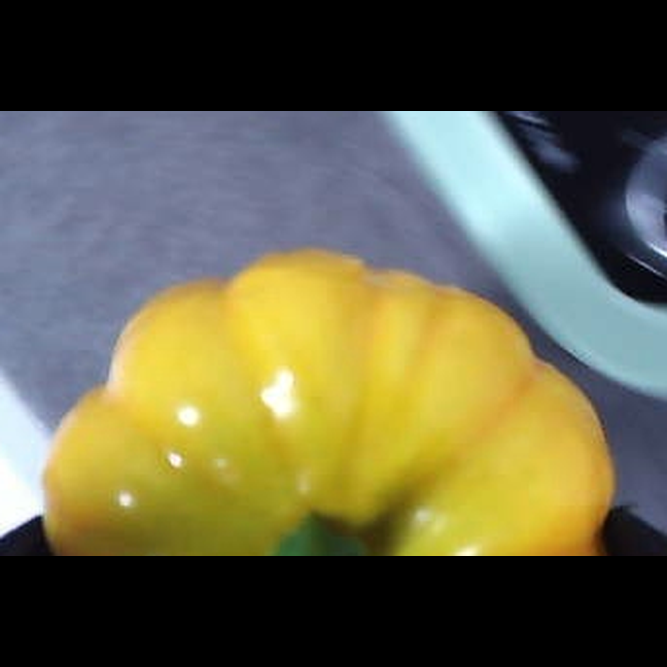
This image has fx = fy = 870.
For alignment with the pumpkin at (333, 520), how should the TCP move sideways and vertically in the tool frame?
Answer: 0.0 inches to the left, 0.7 inches up
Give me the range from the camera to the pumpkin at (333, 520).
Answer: About 3.9 inches
